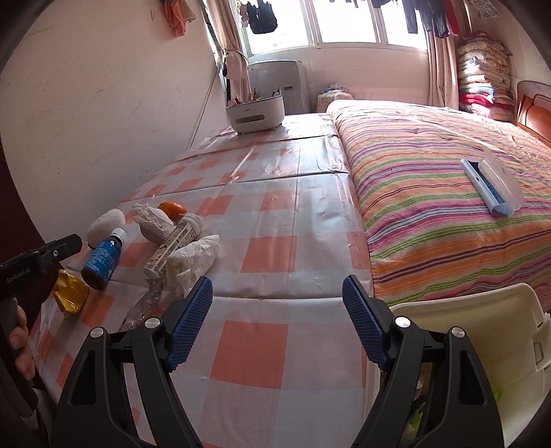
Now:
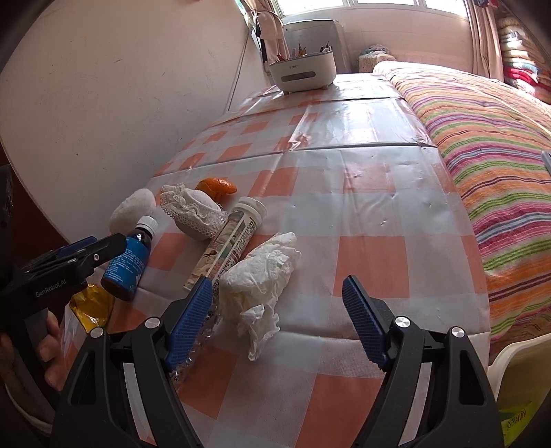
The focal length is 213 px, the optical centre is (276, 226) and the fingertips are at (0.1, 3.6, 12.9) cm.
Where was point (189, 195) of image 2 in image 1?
[152, 211]
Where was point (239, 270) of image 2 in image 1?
[178, 250]
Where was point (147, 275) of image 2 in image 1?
[117, 271]
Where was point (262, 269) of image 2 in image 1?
[192, 249]
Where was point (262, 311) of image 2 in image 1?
[189, 272]
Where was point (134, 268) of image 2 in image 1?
[108, 264]
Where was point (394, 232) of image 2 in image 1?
[290, 233]
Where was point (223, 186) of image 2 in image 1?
[176, 208]
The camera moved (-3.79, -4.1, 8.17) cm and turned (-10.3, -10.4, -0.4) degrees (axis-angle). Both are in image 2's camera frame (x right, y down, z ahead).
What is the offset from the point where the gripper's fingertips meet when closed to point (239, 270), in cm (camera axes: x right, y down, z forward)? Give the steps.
Match in image 1: (178, 250)
Lens distortion: small
Without the rotation = (178, 250) rotated by (10.3, 10.4, 0.4) degrees = (222, 211)
Parallax in y = 211 − 270 = -59 px
Pixels from centre = 211 − 226 = -15 px
Depth = (focal length × move down − pixels from centre × move ahead) / parallax = (213 × (-4.1) − (-15) × 8.17) / (-59) = (-873.3 − (-122.55)) / (-59) = -750.75 / (-59) = 12.7 cm
Right of the camera = (x − centre x) × depth / focal length = (239 − 276) × 12.7 / 213 = -2.2 cm
Down from the camera = (y − centre y) × depth / focal length = (270 − 226) × 12.7 / 213 = 2.6 cm
Offset = (right, down, depth) − fingertips = (-2.2, 2.6, 12.7) − (0.1, 3.6, 12.9) = (-2.3, -1.0, -0.2) cm
Between the fingers? maybe
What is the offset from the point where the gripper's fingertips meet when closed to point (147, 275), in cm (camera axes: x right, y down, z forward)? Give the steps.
Match in image 1: (117, 271)
Lens distortion: too large to triangulate
Estimated depth ≈ 21.5 cm
Right of the camera ≈ -15.4 cm
Down from the camera ≈ 5.9 cm
Offset = (right, down, depth) − fingertips = (-15.4, 5.9, 21.5) − (0.1, 3.6, 12.9) = (-15.5, 2.3, 8.6) cm
Between the fingers? no
